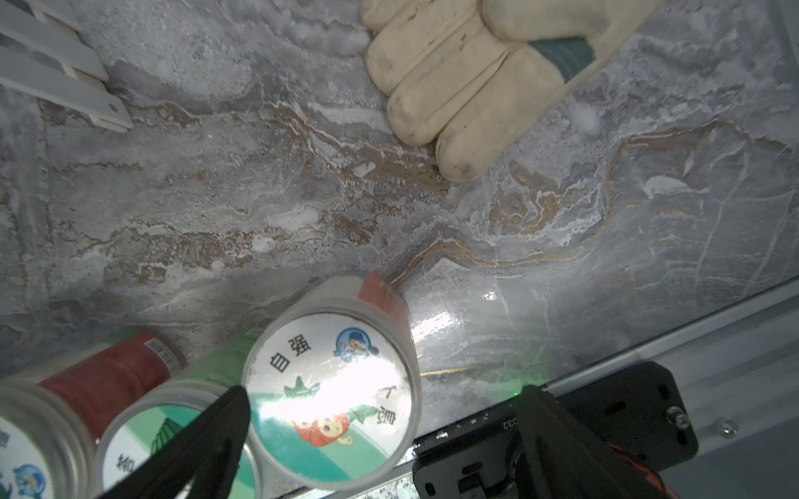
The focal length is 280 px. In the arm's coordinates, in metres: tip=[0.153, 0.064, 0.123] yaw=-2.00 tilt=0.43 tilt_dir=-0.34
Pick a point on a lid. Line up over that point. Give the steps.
Lid: pixel (326, 373)
Going straight down, the gripper lands at: (390, 373)
Gap right in the picture ≈ -0.027 m
Gap up in the picture ≈ 0.000 m
Picture right, in the arm's axes = (cos(yaw), sin(yaw)) = (cos(-2.00), sin(-2.00)) = (-0.416, -0.909)
Picture up, in the arm's axes = (-sin(yaw), cos(yaw)) = (0.909, -0.416)
Move = gap right × picture right + gap up × picture up = -0.027 × (-0.416, -0.909) + 0.000 × (0.909, -0.416) = (0.011, 0.025) m
New position = tip + move = (0.153, 0.064) + (0.011, 0.025) = (0.164, 0.089) m
Distance to move = √(0.011² + 0.025²) = 0.027 m
Already lined up (within 0.02 m)? 0.027 ≥ 0.02, so no
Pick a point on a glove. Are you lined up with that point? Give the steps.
Glove: pixel (472, 65)
Going straight down, the gripper lands at: (390, 373)
Gap right in the picture ≈ 0.051 m
Gap up in the picture ≈ 0.162 m
Picture right, in the arm's axes = (cos(yaw), sin(yaw)) = (cos(-2.00), sin(-2.00)) = (-0.416, -0.909)
Picture up, in the arm's axes = (-sin(yaw), cos(yaw)) = (0.909, -0.416)
Move = gap right × picture right + gap up × picture up = 0.051 × (-0.416, -0.909) + 0.162 × (0.909, -0.416) = (0.126, -0.114) m
New position = tip + move = (0.153, 0.064) + (0.126, -0.114) = (0.279, -0.050) m
Distance to move = √(0.126² + (-0.114)²) = 0.170 m
Lined up (within 0.02 m)? 0.170 ≥ 0.02, so no
